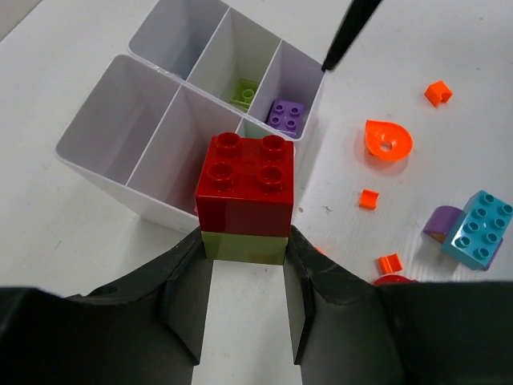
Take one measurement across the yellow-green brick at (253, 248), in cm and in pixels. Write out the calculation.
Physical span: about 3.1 cm
Edges: (204, 245), (284, 251)
Apparent span = sqrt((284 - 204)^2 + (251 - 245)^2) = 80 px
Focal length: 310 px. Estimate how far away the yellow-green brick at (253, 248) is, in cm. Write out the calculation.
Depth = focal length * physical span / apparent span = 310 * 3.1 / 80 = 12.0 cm
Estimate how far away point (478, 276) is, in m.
0.289
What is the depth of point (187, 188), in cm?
31.8
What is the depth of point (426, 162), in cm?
33.7
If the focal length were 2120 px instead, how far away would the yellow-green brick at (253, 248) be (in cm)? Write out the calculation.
Depth = focal length * physical span / apparent span = 2120 * 3.1 / 80 = 82.2 cm
